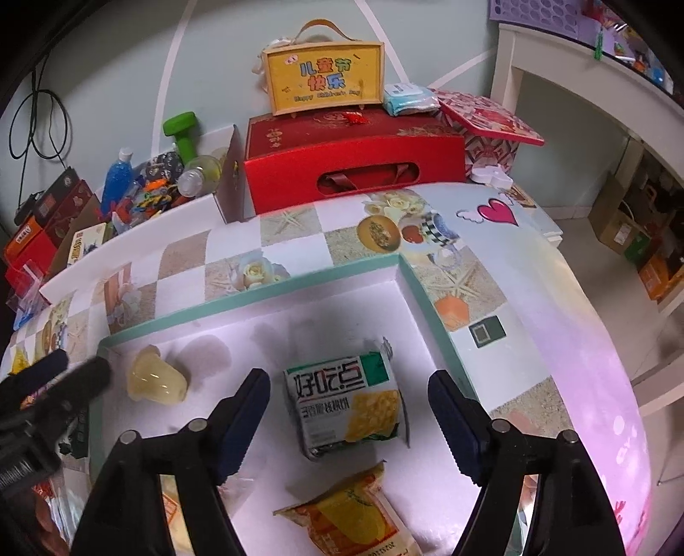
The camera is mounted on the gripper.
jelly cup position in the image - (155, 380)
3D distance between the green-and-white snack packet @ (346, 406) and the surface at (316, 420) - 18 mm.
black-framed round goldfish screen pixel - Not in the image.
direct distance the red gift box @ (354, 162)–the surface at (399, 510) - 375 mm.
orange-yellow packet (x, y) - (354, 513)
